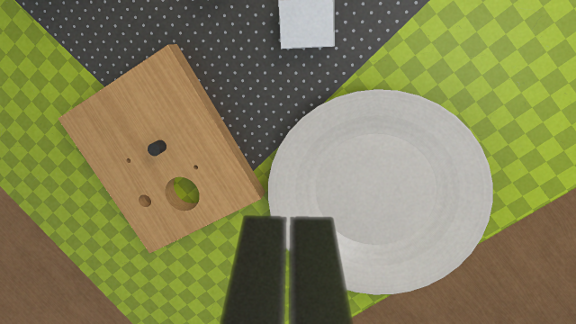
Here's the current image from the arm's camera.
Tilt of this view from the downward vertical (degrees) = 20
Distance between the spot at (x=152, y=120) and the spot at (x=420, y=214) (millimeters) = 262
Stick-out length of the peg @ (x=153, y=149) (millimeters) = 14
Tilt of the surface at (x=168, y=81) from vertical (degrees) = 90
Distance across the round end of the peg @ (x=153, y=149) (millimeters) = 12
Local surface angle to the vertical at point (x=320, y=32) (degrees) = 90
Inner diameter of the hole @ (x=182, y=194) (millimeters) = 35
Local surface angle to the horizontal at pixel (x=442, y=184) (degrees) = 23
